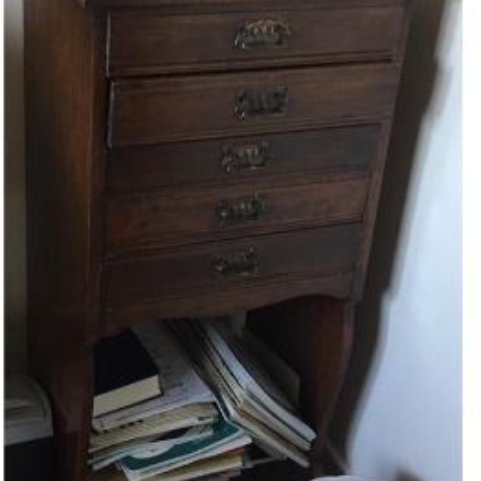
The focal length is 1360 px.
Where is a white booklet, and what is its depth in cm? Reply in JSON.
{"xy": [167, 380], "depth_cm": 202.1}
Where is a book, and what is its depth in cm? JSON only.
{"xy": [182, 474], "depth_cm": 202.2}
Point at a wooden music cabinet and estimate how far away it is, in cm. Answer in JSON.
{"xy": [197, 186], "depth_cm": 173.4}
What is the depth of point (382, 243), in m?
2.045
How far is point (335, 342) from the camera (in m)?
2.037
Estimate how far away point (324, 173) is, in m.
1.807
